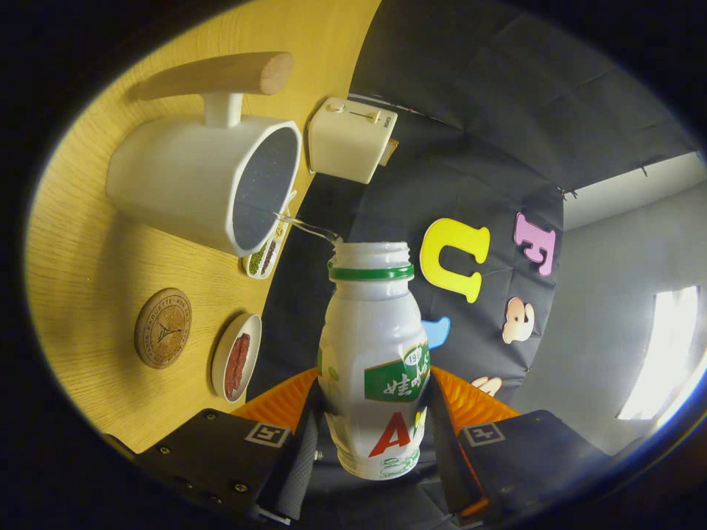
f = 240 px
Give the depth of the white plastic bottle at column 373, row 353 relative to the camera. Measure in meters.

0.093

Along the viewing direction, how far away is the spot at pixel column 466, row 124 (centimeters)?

84.5

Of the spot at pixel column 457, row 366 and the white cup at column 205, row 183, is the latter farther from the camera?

no

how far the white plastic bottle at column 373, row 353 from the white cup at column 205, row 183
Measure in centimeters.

9.8

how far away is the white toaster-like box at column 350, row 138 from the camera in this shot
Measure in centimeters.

41.1

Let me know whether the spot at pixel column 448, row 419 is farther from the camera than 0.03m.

yes

